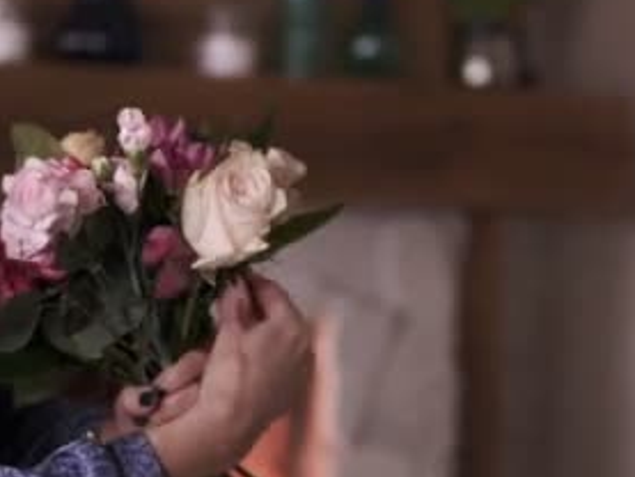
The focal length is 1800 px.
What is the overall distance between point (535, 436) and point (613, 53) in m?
0.76

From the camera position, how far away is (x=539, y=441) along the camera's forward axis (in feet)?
11.6

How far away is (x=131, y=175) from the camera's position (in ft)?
3.76

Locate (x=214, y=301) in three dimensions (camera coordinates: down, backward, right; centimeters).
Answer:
(4, -117, -7)

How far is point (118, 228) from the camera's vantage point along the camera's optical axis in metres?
1.14

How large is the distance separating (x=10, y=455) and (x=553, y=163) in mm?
1860

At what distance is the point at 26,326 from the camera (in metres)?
1.11

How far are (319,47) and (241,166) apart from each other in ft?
5.94

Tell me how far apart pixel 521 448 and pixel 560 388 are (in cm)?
15

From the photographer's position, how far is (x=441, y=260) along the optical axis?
3084 millimetres

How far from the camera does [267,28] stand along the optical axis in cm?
295

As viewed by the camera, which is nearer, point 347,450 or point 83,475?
point 83,475

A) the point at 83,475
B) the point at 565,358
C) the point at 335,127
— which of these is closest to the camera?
the point at 83,475

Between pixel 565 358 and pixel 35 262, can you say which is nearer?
pixel 35 262

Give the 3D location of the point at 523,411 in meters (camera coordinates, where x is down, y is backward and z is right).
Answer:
(0.34, -3.56, 0.41)

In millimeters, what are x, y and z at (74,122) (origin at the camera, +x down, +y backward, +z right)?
(-161, -2491, -337)

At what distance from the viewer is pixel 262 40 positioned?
2.95 m

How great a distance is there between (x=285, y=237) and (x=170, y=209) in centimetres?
8

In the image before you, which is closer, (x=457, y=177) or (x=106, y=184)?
(x=106, y=184)

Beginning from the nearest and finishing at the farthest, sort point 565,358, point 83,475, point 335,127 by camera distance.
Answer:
point 83,475 → point 335,127 → point 565,358

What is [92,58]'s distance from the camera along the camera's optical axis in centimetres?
265

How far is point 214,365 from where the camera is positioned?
109 centimetres

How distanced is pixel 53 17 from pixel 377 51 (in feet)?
1.76
